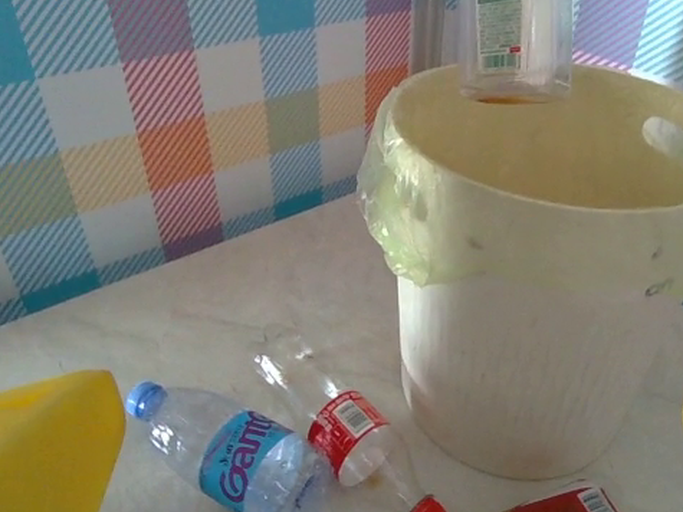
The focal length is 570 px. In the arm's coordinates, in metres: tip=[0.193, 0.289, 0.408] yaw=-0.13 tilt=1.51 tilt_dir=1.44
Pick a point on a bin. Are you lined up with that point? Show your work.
Bin: pixel (541, 232)
Going straight down, the gripper lands: below the picture
Error right in the picture: about 0.087 m
Error up in the picture: about 0.211 m
Picture right, in the arm's axes = (cos(yaw), sin(yaw)) = (cos(-0.13), sin(-0.13)) = (0.992, -0.130)
Picture up, in the arm's axes = (-sin(yaw), cos(yaw)) = (0.130, 0.992)
Move = error right * picture right + error up * picture up = 0.087 * (0.992, -0.130) + 0.211 * (0.130, 0.992) = (0.114, 0.198) m
New position = tip + move = (0.193, 0.289) + (0.114, 0.198) = (0.307, 0.487) m
Length of the move = sqrt(0.114^2 + 0.198^2) = 0.228 m
Lined up (within 0.02 m)? 0.228 >= 0.02, so no
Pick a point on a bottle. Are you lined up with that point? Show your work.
Bottle: pixel (365, 452)
Going straight down, the gripper lands: below the picture
Error right in the picture: about -0.014 m
Error up in the picture: about 0.228 m
Picture right, in the arm's axes = (cos(yaw), sin(yaw)) = (cos(-0.13), sin(-0.13)) = (0.992, -0.130)
Picture up, in the arm's axes = (-sin(yaw), cos(yaw)) = (0.130, 0.992)
Move = error right * picture right + error up * picture up = -0.014 * (0.992, -0.130) + 0.228 * (0.130, 0.992) = (0.016, 0.228) m
New position = tip + move = (0.193, 0.289) + (0.016, 0.228) = (0.209, 0.517) m
Length of the move = sqrt(0.016^2 + 0.228^2) = 0.229 m
Lined up (within 0.02 m)? 0.229 >= 0.02, so no
